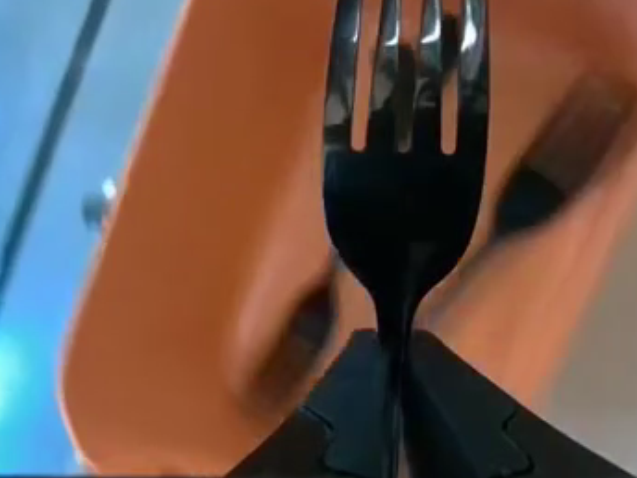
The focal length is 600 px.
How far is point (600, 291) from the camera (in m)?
0.20
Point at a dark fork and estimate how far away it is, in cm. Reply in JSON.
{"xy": [402, 191], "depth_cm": 9.7}
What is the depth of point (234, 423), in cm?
23.4
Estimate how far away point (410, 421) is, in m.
0.09
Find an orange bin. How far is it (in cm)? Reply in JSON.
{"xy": [213, 262], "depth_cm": 24.6}
